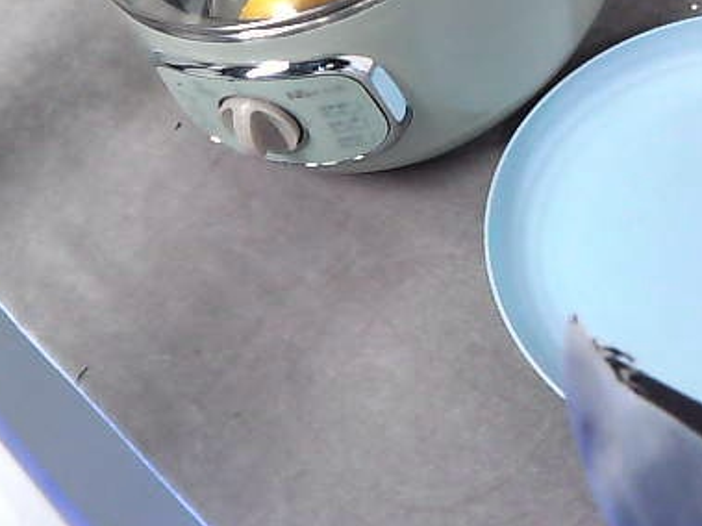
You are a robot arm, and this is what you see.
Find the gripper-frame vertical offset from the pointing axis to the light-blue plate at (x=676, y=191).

Down by 2.3 inches

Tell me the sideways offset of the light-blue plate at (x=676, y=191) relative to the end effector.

Right by 6.9 inches

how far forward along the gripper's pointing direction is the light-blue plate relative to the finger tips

9.0 inches

